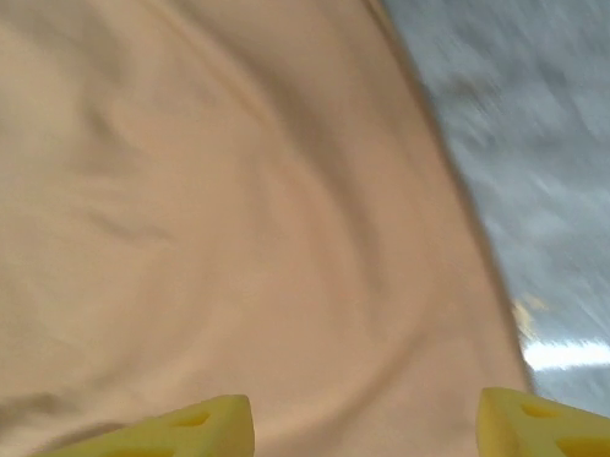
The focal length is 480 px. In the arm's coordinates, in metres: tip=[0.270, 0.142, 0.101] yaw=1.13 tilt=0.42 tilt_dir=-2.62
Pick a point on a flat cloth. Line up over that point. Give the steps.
Flat cloth: at (212, 184)
Going straight down, the gripper lands at: (445, 285)
Gap right in the image ≈ -0.094 m
Gap up in the image ≈ 0.035 m
Image right, in the arm's axes = (cos(yaw), sin(yaw)) = (cos(1.13), sin(1.13)) = (0.427, 0.904)
Image up, in the arm's axes = (-sin(yaw), cos(yaw)) = (-0.904, 0.427)
Move = gap right × image right + gap up × image up = -0.094 × (0.427, 0.904) + 0.035 × (-0.904, 0.427) = (-0.072, -0.070) m
Goal = tip + move = (0.270, 0.142) + (-0.072, -0.070) = (0.198, 0.072) m
Length of the move = √((-0.072)² + (-0.070)²) = 0.100 m
Already lined up (within 0.02 m)? 0.100 ≥ 0.02, so no
